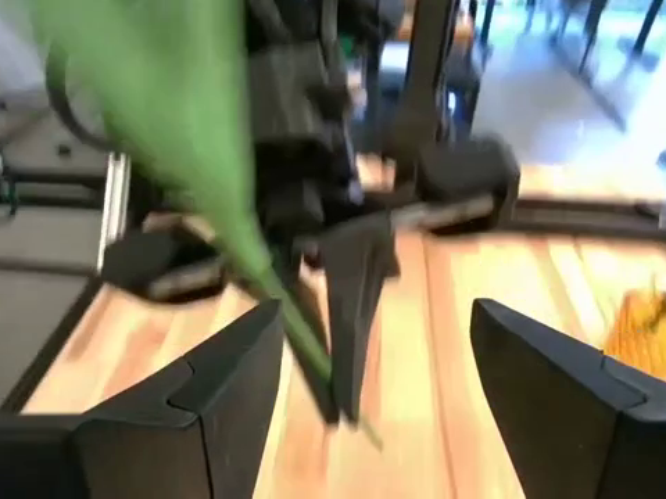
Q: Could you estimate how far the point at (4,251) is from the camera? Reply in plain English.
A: From where the picture was taken, the point at (4,251) is about 58 cm away.
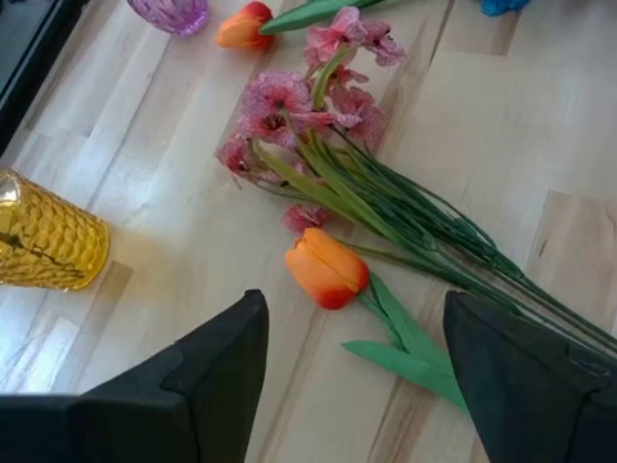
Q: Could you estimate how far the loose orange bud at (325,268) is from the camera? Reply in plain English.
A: From where the picture was taken, the loose orange bud at (325,268) is about 22 cm away.
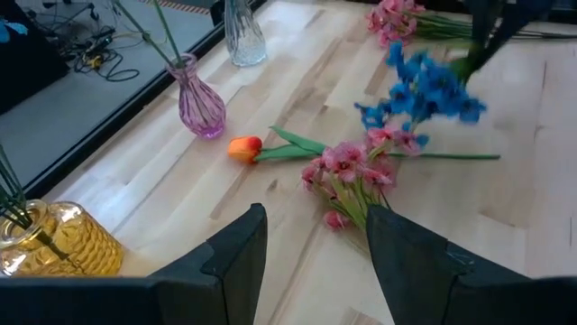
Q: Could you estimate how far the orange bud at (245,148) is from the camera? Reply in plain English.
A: From where the picture was taken, the orange bud at (245,148) is about 36 cm away.
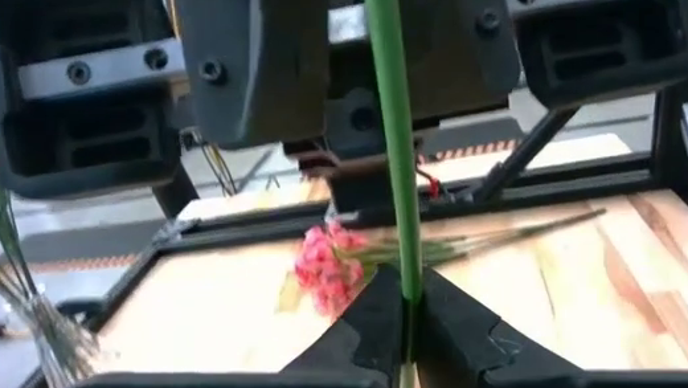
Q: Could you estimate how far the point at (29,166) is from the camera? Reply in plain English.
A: From where the picture was taken, the point at (29,166) is about 12 cm away.
